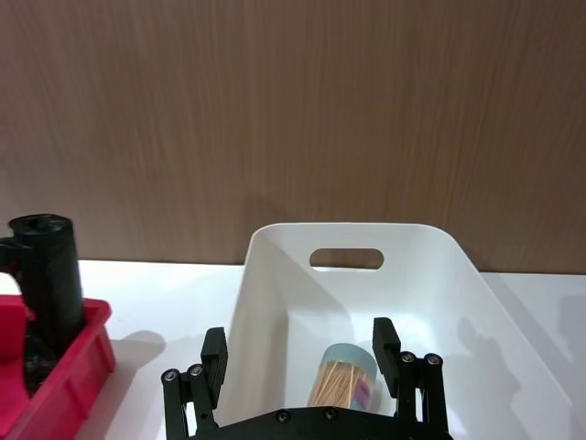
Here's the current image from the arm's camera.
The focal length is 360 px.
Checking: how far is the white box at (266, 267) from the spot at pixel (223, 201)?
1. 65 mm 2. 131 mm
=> 2. 131 mm
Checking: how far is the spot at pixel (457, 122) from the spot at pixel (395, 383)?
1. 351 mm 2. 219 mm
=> 1. 351 mm
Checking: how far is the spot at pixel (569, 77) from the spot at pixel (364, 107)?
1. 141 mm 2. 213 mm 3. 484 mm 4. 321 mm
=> 2. 213 mm
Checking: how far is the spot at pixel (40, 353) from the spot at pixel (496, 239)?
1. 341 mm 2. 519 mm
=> 2. 519 mm
